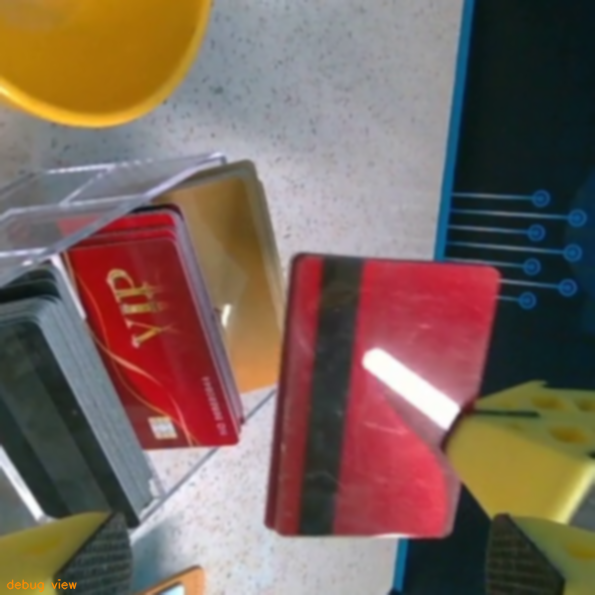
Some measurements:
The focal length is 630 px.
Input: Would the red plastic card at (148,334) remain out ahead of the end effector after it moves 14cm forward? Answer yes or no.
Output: no
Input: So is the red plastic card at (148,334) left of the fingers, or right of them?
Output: left
